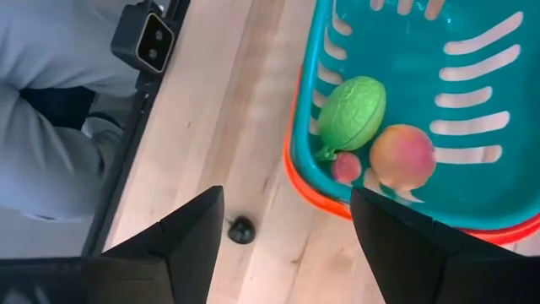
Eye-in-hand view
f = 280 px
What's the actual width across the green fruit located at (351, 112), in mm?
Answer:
53 mm.
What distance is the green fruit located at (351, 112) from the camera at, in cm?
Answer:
21.6 cm.
